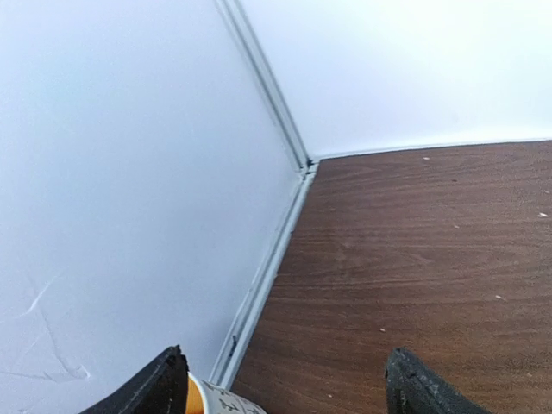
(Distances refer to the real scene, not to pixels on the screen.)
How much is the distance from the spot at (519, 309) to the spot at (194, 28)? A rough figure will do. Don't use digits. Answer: Fifty-three centimetres
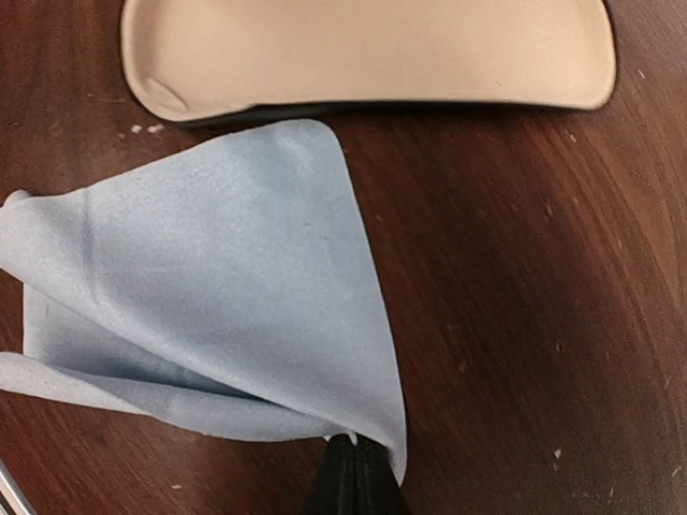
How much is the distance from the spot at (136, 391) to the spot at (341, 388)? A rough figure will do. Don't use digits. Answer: Six centimetres
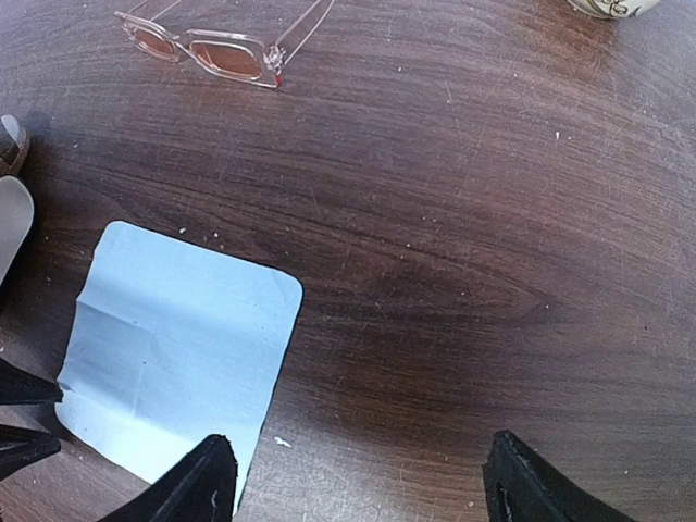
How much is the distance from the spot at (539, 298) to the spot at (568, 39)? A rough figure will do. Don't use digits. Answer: Twenty-one centimetres
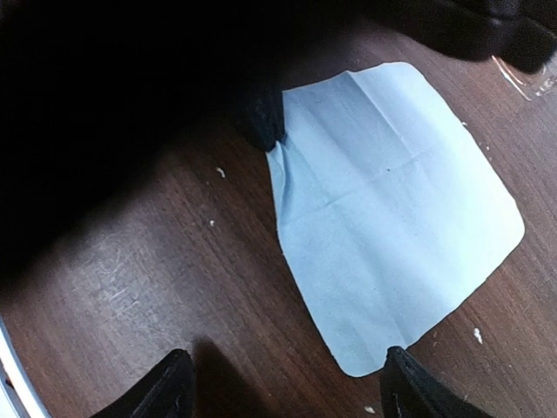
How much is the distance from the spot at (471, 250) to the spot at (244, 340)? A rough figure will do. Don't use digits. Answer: Twelve centimetres
